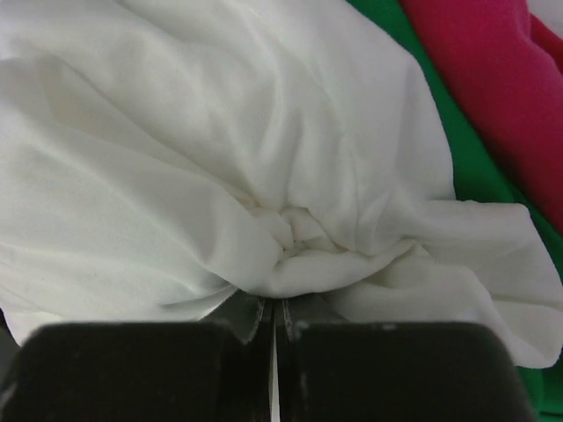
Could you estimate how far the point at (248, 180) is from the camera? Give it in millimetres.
103
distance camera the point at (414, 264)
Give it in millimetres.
105
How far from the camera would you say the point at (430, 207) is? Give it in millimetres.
102
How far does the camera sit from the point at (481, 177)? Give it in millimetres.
111
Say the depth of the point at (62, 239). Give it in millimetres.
112
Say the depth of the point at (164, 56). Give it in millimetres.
98
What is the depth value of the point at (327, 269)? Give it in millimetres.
99
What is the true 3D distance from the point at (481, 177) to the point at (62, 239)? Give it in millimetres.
138
